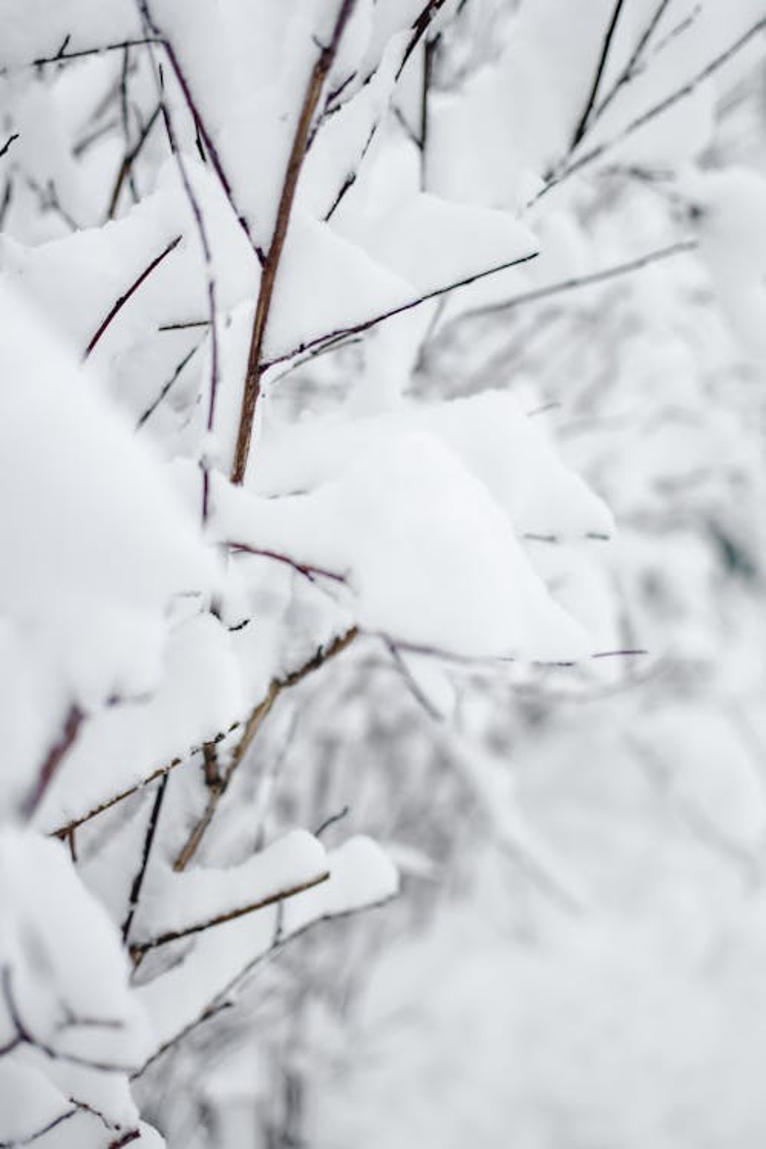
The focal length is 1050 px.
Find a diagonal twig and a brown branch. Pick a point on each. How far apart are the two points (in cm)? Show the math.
Diagonal twig: pixel (129, 296), depth ≈ 51.0 cm
Brown branch: pixel (239, 979), depth ≈ 62.7 cm
Gap across the image ≈ 37.8 cm
Depth gap = 62.7 - 51.0 = 11.7 cm
Straight-line distance = sqrt(gap across the image^2 + depth gap^2) = sqrt(37.8^2 + 11.7^2) = 39.6 cm
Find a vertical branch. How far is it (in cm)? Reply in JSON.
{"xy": [144, 857], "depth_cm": 57.5}
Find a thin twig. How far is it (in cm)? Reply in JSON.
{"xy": [399, 310], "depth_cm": 48.9}
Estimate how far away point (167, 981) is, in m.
0.609
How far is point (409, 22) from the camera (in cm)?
51.1
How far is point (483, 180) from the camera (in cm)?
68.7
